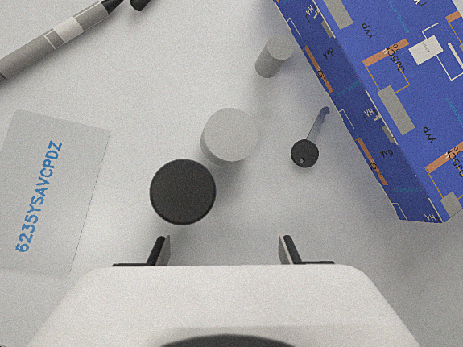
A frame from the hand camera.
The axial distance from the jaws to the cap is 44 mm.
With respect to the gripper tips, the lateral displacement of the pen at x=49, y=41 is 102 mm left.
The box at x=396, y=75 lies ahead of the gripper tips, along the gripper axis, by 45 mm.
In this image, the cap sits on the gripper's right.
